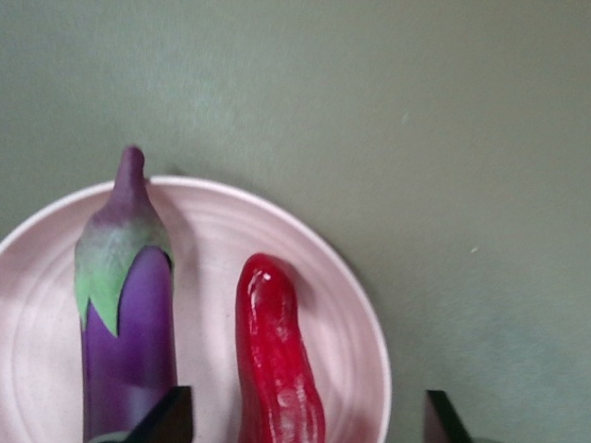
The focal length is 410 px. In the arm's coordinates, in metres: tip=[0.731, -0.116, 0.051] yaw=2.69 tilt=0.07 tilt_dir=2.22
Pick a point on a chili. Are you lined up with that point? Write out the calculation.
Chili: pixel (276, 388)
Spot straight below the gripper: (309, 399)
Gap right in the image ≈ -0.013 m
Gap up in the image ≈ 0.007 m
Image right, in the arm's axes = (cos(yaw), sin(yaw)) = (cos(2.69), sin(2.69)) = (-0.900, 0.436)
Image up, in the arm's axes = (-sin(yaw), cos(yaw)) = (-0.436, -0.900)
Move = gap right × image right + gap up × image up = -0.013 × (-0.900, 0.436) + 0.007 × (-0.436, -0.900) = (0.009, -0.012) m
New position = tip + move = (0.731, -0.116) + (0.009, -0.012) = (0.740, -0.128) m
Length of the move = √(0.009² + (-0.012)²) = 0.015 m
Lined up (within 0.02 m)? 0.015 < 0.02, so yes
